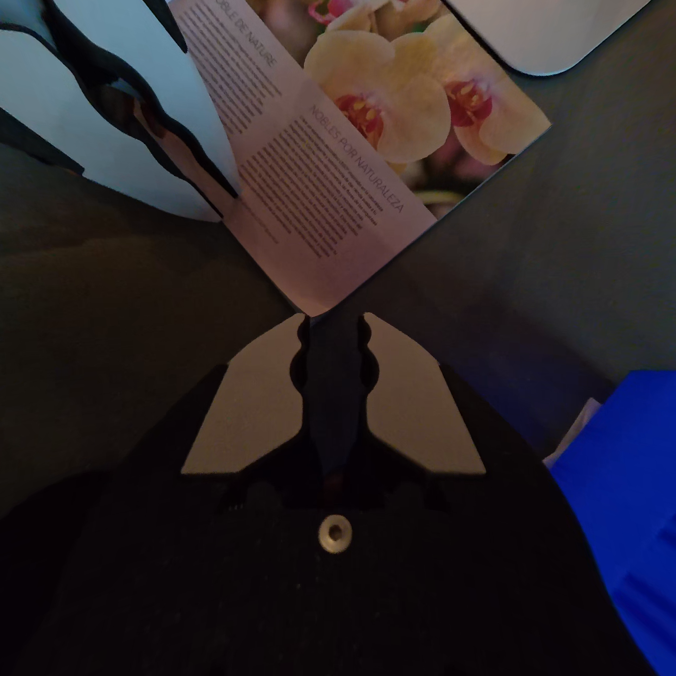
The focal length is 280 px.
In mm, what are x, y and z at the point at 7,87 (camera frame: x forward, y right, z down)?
(94, -109, -83)

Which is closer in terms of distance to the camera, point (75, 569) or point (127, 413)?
point (75, 569)

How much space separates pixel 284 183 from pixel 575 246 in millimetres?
162

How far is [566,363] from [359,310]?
11.3 centimetres

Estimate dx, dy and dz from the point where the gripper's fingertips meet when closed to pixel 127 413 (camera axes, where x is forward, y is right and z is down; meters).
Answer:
(0.007, -0.110, 0.051)

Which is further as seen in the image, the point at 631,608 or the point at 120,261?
the point at 120,261

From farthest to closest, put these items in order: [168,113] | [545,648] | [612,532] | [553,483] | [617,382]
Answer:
1. [617,382]
2. [168,113]
3. [612,532]
4. [553,483]
5. [545,648]

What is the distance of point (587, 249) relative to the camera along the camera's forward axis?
153mm

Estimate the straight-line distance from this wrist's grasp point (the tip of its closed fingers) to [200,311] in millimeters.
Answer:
73

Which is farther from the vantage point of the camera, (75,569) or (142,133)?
(142,133)

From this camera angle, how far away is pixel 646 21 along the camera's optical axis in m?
0.160

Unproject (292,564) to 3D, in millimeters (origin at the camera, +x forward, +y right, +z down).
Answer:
(45, -7, 36)

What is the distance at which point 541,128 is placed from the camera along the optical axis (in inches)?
6.18

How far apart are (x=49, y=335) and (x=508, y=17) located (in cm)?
30.7

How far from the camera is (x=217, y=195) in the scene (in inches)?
6.13

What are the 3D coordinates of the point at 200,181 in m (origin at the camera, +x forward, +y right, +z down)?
(0.156, -0.076, -0.086)

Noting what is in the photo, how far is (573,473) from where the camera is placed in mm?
121

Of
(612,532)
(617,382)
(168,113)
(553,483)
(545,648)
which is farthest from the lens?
(617,382)

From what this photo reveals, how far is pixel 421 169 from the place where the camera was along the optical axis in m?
0.156

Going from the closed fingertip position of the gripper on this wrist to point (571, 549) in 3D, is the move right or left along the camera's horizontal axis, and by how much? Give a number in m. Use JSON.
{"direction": "right", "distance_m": 0.043}

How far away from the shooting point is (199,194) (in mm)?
136

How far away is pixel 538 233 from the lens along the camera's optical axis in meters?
0.154

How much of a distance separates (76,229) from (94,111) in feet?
0.250

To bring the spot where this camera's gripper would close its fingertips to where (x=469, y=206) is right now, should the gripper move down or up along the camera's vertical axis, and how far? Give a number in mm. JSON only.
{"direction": "up", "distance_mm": 61}

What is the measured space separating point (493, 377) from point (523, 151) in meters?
0.126

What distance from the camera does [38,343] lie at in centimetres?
15.2

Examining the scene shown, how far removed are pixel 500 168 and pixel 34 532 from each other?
0.295 metres
